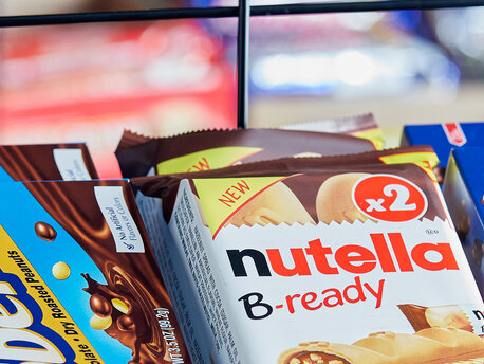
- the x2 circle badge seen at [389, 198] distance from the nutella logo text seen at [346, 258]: 0.03 meters.
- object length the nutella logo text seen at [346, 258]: 0.07 meters.
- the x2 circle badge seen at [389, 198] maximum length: 0.02 meters.
